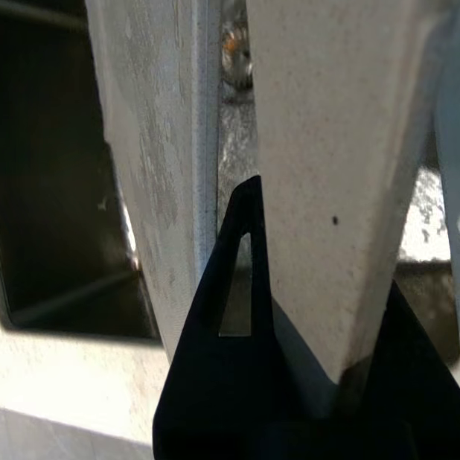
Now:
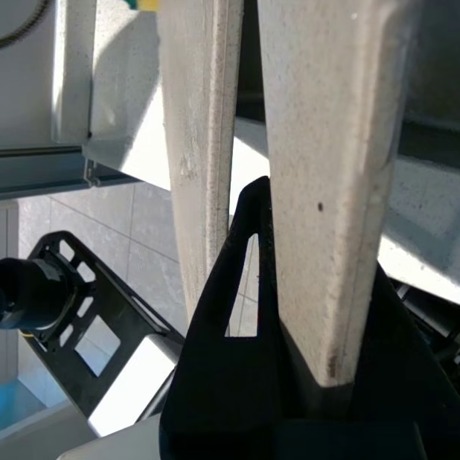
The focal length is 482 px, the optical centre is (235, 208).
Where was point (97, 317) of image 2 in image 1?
out of view
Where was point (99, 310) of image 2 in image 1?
out of view
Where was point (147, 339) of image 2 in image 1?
out of view
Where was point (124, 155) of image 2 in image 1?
out of view
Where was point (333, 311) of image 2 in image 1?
on the gripper
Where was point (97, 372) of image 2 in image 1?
out of view
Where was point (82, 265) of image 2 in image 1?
out of view
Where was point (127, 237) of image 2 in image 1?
hidden
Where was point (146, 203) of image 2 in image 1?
hidden
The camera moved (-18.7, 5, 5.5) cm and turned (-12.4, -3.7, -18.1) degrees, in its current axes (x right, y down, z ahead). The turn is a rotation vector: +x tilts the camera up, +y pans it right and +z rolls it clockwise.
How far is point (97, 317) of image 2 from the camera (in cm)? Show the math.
Match in image 1: out of view, so can't triangulate
Estimated depth ≈ 60.8 cm
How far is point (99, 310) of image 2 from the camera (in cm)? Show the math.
Match in image 1: out of view, so can't triangulate
Estimated depth ≈ 60.7 cm
